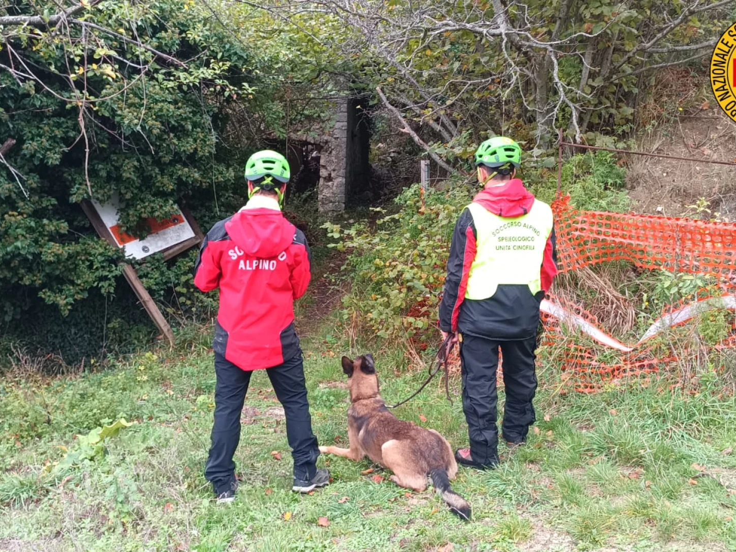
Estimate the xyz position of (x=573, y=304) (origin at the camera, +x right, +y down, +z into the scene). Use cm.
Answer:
(188, 26, 553)

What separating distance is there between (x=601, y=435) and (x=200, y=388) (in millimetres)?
4147

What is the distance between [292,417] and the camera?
3.82 metres

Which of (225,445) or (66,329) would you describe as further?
(66,329)

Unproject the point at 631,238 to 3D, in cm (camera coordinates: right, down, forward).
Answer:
(239, -34, 547)

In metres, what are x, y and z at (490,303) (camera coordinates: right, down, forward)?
(0.76, 0.17, 3.72)

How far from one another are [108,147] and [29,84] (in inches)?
77.3

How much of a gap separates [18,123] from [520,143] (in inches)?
239

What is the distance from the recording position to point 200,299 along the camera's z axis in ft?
29.2

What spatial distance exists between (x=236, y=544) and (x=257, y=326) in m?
1.20

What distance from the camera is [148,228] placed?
8.54 m

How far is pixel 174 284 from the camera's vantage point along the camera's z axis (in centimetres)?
869

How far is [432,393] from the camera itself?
17.9 feet

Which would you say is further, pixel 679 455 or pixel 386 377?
pixel 386 377

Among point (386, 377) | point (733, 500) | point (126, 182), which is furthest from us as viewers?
point (126, 182)

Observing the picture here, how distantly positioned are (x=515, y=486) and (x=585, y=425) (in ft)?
3.68

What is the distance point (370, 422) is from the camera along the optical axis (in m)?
4.06

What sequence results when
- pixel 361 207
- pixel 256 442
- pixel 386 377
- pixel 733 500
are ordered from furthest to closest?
pixel 361 207 → pixel 386 377 → pixel 256 442 → pixel 733 500

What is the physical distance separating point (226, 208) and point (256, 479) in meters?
6.19

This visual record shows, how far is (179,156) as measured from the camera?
8.50 m

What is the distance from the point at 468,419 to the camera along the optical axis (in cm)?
392

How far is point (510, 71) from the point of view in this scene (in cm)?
680

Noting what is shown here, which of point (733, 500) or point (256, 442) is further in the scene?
point (256, 442)
